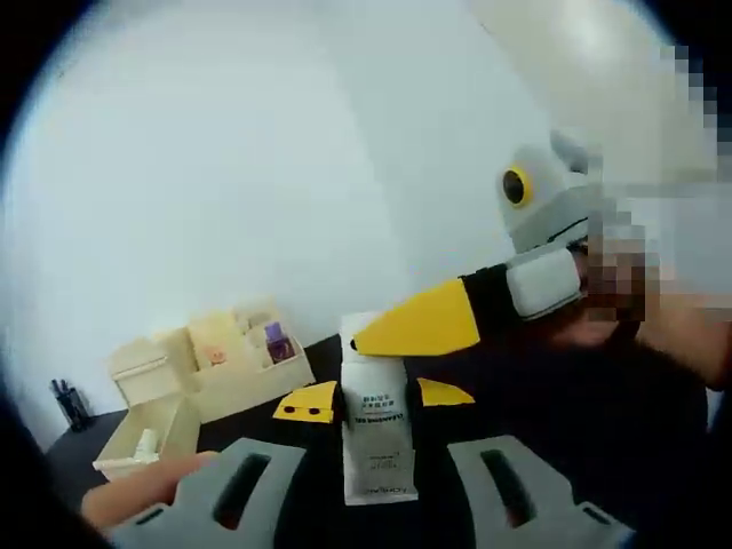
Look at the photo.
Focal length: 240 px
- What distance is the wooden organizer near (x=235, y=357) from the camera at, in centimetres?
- About 38.3 centimetres
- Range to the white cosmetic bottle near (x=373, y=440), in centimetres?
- About 8.9 centimetres
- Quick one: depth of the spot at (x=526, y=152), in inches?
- About 4.7 inches
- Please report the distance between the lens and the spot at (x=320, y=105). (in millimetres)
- About 613 millimetres
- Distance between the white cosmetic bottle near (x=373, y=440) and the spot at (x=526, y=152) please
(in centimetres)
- About 18.5 centimetres
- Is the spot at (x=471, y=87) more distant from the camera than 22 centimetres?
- Yes
